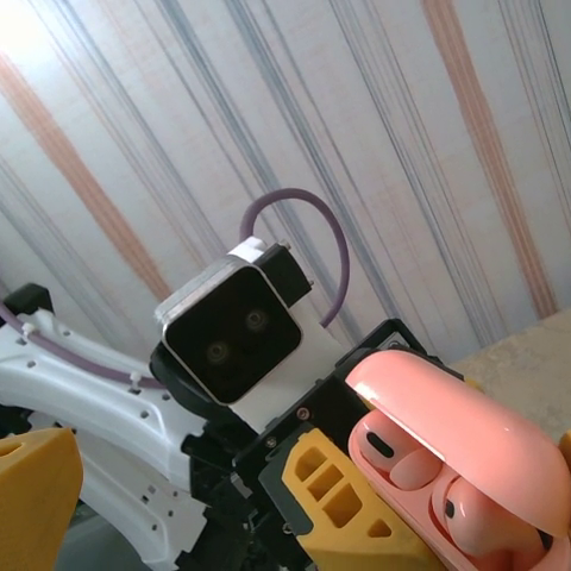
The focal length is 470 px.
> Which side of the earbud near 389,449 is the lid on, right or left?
right
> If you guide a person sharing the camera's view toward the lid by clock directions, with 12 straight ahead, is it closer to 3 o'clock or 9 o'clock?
3 o'clock
